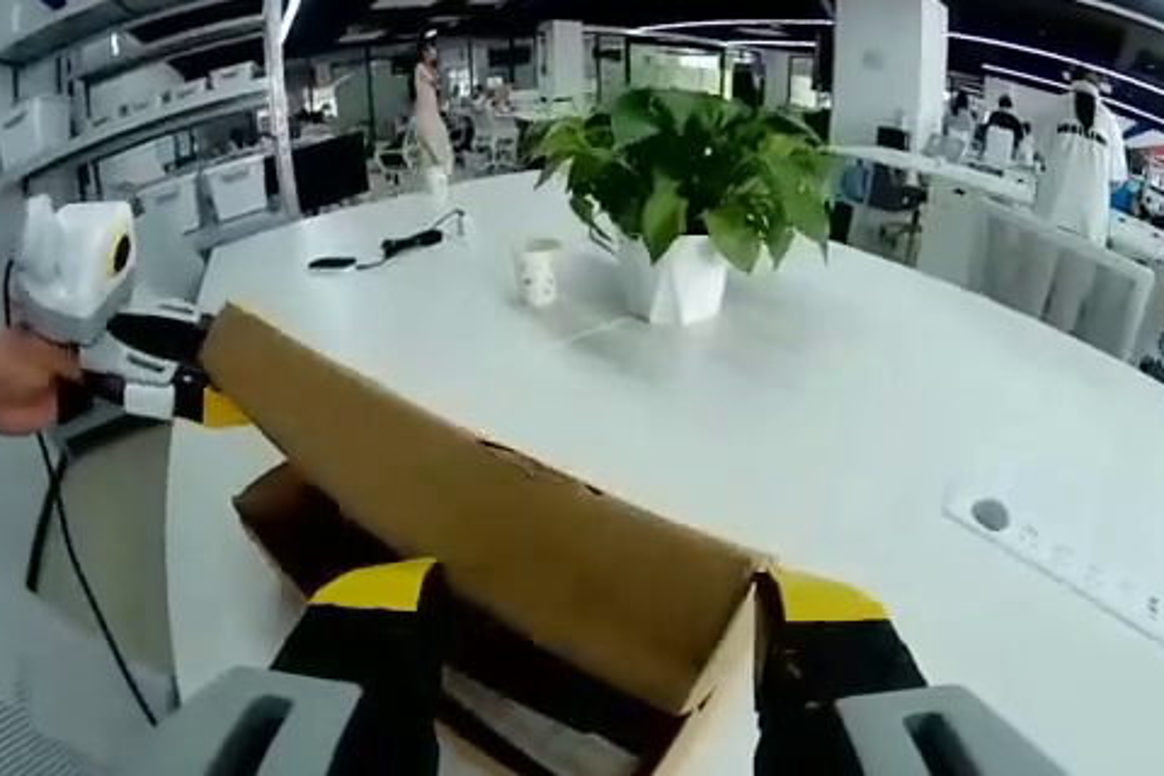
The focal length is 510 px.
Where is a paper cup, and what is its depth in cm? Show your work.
Location: (537, 255)
Endpoints: (532, 306), (539, 239)
Span in pixels = √((539 - 532)² + (306 - 239)²) = 67 px
Real span ≈ 9.5 cm
Distance = focal length · real span / span in pixels = 510 · 9.5 / 67 = 72.3 cm
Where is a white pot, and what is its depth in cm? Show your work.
Location: (677, 289)
Endpoints: (622, 280), (726, 280)
Span in pixels = 726 - 622 = 104 px
Real span ≈ 13.6 cm
Distance = focal length · real span / span in pixels = 510 · 13.6 / 104 = 66.7 cm
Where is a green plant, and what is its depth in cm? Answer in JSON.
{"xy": [672, 163], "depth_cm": 53.6}
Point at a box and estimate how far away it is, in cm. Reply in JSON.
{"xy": [602, 619], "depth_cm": 10.0}
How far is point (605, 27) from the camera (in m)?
5.866
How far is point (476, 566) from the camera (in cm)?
11.5
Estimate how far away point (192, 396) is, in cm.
20.9
